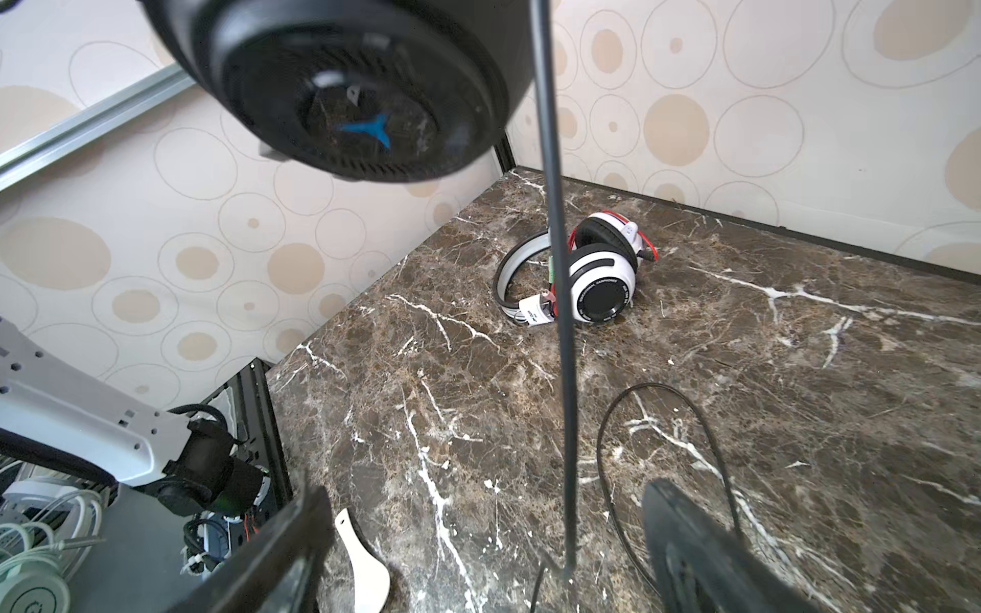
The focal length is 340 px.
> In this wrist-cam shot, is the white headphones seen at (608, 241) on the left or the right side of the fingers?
Looks like right.
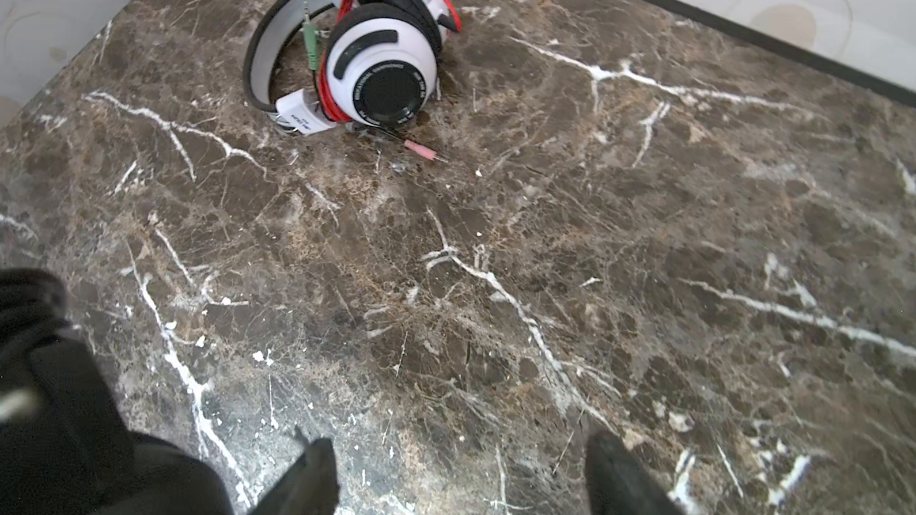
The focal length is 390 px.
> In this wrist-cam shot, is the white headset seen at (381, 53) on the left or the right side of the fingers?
Looks like left.
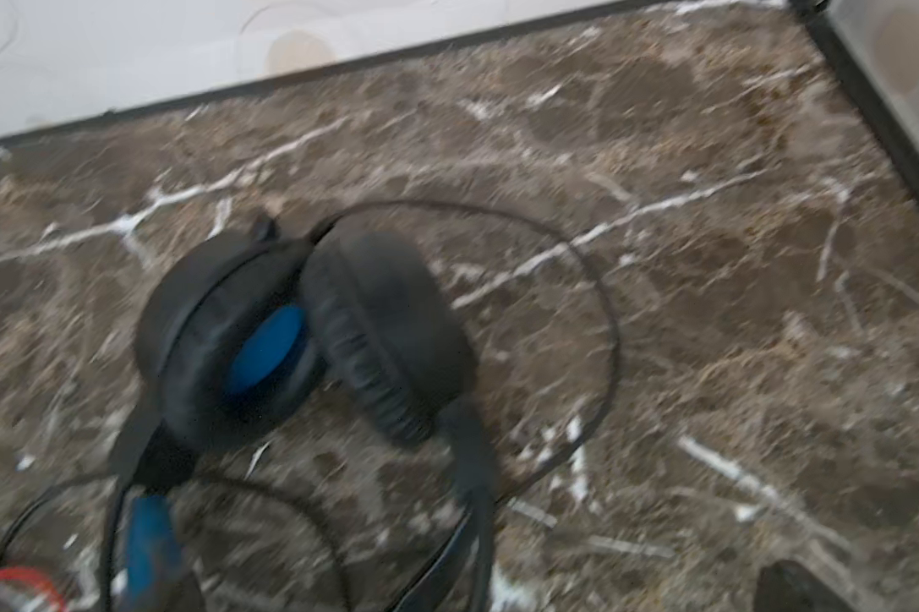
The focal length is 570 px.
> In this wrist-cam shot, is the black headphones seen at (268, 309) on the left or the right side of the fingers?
Looks like left.
